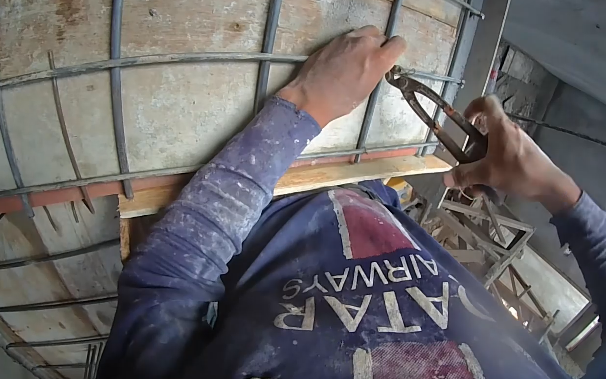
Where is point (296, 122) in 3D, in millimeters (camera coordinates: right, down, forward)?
(-7, -65, 288)

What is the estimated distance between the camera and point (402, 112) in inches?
18.30

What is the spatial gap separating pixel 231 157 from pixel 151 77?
11.9cm

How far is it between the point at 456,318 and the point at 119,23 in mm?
375

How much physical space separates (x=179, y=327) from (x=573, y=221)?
38.3 centimetres

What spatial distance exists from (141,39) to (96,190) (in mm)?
179

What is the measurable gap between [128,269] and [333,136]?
12.22 inches

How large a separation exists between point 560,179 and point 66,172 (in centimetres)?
52.9

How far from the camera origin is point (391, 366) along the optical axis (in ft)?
0.508

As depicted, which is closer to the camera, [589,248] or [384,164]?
[589,248]

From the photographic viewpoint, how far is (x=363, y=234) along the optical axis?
29.2cm

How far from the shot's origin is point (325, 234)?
31.1 centimetres

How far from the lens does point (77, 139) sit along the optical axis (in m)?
0.249

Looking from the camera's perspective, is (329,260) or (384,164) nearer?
(329,260)

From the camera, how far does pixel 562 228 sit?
0.240 meters

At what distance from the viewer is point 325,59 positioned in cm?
28.9

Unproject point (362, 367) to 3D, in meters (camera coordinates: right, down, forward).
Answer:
(0.034, 0.108, 0.156)

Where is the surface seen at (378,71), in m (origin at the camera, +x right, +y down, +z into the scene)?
(0.076, -0.120, 0.281)

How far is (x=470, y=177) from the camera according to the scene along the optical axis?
305 mm

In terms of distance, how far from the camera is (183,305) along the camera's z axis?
0.768 feet
